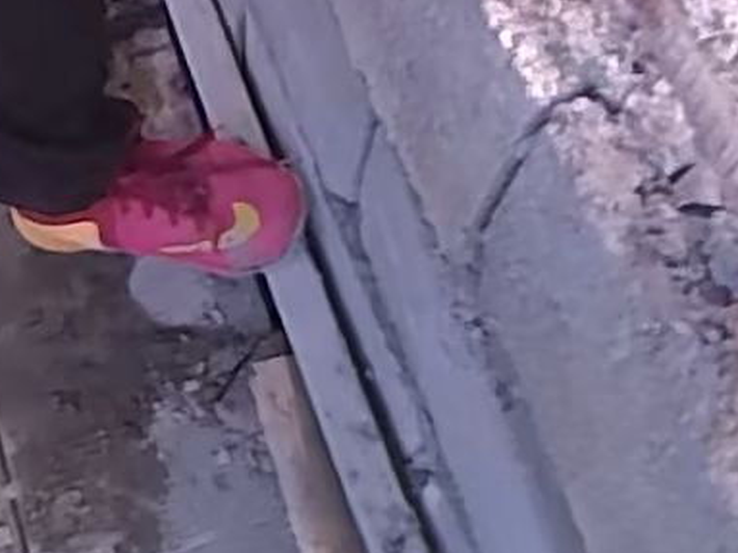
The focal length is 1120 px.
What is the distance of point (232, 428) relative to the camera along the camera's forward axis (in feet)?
3.185

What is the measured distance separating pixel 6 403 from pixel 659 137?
26.99 inches

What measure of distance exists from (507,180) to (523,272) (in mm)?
50

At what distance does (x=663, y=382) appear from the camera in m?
0.440

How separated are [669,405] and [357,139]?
1.215ft

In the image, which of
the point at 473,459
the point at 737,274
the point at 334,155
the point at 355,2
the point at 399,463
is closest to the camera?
the point at 737,274

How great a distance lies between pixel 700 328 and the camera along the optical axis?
0.437 meters

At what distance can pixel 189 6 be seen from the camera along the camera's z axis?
1.060 m

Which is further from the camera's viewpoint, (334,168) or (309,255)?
(309,255)

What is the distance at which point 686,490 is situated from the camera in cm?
44.4

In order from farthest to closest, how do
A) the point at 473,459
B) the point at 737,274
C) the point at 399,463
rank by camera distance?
the point at 399,463
the point at 473,459
the point at 737,274

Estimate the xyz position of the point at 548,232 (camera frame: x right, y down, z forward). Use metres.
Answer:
(0.076, -0.019, 0.494)

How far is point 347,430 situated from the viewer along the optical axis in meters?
0.927

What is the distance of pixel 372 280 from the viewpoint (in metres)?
0.866

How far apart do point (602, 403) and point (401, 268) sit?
28.0cm

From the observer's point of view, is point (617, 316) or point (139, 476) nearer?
point (617, 316)

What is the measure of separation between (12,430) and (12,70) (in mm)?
349

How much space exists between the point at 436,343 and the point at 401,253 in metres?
0.066

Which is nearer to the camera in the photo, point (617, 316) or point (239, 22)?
point (617, 316)

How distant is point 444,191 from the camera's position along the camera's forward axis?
0.610 metres

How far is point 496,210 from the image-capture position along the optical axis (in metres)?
0.555

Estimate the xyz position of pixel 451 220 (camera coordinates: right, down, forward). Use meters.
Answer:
(0.044, -0.030, 0.620)

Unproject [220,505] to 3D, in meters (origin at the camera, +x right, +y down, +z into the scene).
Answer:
(-0.127, 0.197, 0.951)
